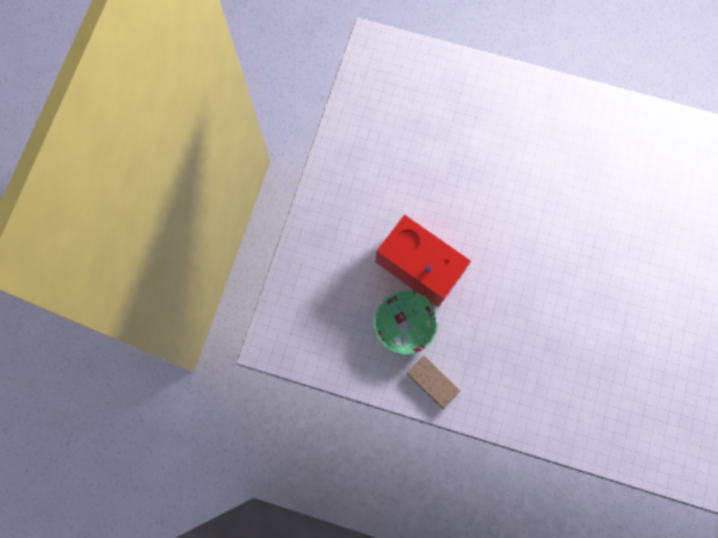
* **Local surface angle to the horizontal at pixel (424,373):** 0°
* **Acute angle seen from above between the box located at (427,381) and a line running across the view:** 45°
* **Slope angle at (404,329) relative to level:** 0°
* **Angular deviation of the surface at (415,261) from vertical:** 90°
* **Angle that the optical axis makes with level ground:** 76°
